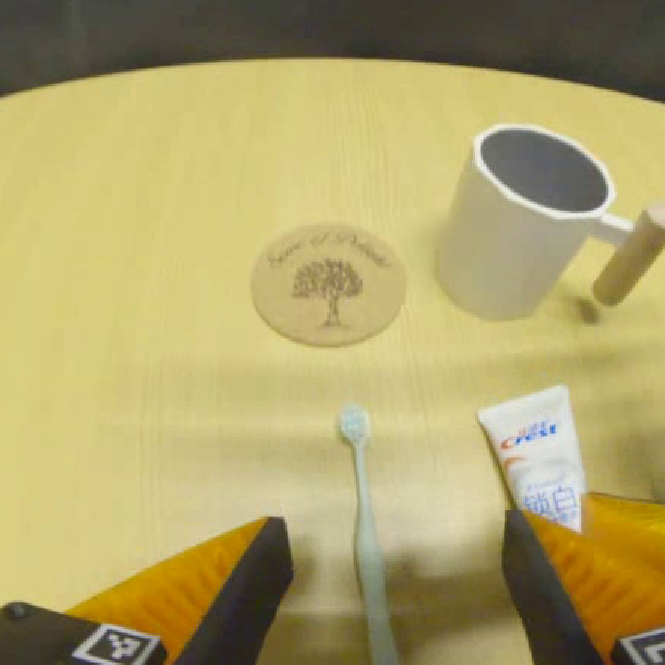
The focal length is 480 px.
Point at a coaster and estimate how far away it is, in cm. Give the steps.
Location: (330, 276)
Endpoints: (252, 285), (404, 285)
Size in pixels = 404 - 252 = 152 px
Physical size ≈ 9.1 cm
Depth = focal length * physical size / size in pixels = 480 * 9.1 / 152 = 28.7 cm
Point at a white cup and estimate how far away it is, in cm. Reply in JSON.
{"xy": [517, 175], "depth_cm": 25.5}
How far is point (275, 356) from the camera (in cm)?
25.1
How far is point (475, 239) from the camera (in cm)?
23.7
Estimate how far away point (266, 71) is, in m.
0.417
